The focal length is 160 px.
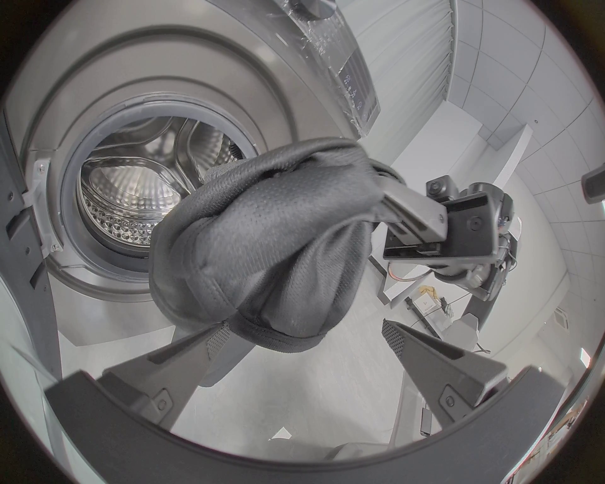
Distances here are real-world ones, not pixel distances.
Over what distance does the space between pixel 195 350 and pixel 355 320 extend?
131.4 centimetres

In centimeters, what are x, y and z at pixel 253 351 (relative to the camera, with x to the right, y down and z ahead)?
(-19.4, 43.7, 55.9)

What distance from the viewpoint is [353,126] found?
0.934 ft

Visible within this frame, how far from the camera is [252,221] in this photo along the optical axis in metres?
0.060

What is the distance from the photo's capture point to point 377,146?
4.639ft

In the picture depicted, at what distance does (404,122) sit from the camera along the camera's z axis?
134.8 centimetres

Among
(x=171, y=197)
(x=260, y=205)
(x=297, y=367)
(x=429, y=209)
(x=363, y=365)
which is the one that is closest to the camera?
(x=260, y=205)

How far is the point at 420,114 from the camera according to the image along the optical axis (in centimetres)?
142.4

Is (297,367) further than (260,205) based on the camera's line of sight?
Yes

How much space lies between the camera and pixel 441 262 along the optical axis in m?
0.112

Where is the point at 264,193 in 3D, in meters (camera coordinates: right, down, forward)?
(-0.015, -0.020, 0.064)

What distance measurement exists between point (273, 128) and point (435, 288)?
2938 mm

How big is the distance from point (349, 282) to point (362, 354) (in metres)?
1.150

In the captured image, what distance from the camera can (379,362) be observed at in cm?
92.8

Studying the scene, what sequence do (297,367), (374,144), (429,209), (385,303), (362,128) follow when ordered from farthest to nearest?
(385,303) > (374,144) > (297,367) > (362,128) > (429,209)

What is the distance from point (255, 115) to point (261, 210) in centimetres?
20.3

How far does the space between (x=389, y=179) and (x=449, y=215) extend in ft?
0.214

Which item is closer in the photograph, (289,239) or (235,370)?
(289,239)

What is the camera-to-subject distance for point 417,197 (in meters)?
0.096

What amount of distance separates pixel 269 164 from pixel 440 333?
3418 mm

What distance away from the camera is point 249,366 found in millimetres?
501

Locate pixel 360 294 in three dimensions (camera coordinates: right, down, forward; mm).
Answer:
(588, 535, 1544)

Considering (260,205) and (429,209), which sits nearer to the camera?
(260,205)
